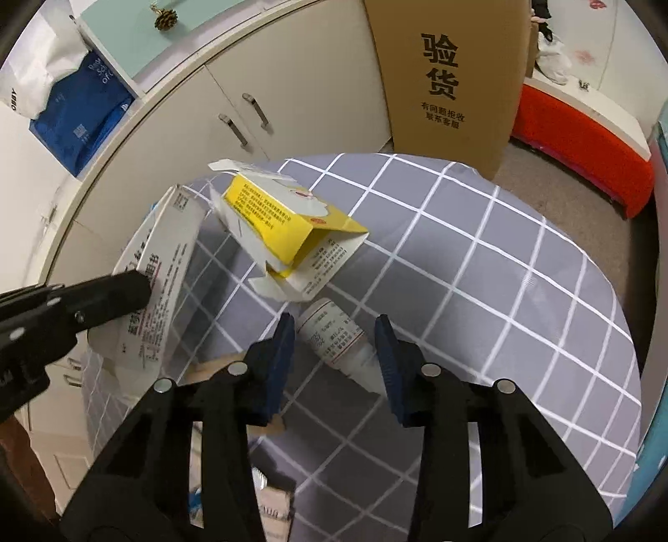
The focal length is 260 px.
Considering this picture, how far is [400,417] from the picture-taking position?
0.215ft

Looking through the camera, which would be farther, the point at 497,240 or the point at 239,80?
the point at 239,80

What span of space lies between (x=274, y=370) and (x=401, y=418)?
4.4 centimetres

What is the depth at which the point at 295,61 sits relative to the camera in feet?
1.574

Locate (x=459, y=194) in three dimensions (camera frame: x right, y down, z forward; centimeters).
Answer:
(7.9, -4.0, 14.7)

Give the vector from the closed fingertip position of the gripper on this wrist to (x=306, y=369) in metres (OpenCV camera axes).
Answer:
(-0.018, 0.026, 0.003)

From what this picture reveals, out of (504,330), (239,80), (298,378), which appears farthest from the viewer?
(239,80)

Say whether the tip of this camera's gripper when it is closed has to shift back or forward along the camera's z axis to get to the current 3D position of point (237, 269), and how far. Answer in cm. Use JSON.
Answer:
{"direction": "forward", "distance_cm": 4.1}

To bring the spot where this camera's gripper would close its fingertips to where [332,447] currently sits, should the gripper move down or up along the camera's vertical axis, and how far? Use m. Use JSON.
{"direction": "down", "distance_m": 0.065}

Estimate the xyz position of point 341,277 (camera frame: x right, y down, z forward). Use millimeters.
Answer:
(3, 11, 148)

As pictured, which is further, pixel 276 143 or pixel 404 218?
pixel 276 143

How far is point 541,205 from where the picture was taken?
0.797 m

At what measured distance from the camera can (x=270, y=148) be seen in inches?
23.18

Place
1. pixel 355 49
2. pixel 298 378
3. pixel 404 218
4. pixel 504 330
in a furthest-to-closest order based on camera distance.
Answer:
pixel 355 49 > pixel 404 218 > pixel 298 378 > pixel 504 330

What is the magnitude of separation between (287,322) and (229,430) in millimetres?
63

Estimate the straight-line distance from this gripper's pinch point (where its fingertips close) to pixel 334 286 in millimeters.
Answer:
27

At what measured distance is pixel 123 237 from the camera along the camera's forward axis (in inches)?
15.28

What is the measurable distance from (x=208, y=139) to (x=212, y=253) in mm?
394

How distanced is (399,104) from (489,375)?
36.32 inches

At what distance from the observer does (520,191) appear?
0.845m

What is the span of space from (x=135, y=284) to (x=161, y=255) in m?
0.020

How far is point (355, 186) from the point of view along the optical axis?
0.557ft

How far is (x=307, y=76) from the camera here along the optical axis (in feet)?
1.750

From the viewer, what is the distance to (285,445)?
116 millimetres

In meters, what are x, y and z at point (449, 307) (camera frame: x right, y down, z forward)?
(0.060, 0.026, 0.125)

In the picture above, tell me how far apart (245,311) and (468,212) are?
0.153 meters

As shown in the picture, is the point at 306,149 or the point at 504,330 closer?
the point at 504,330
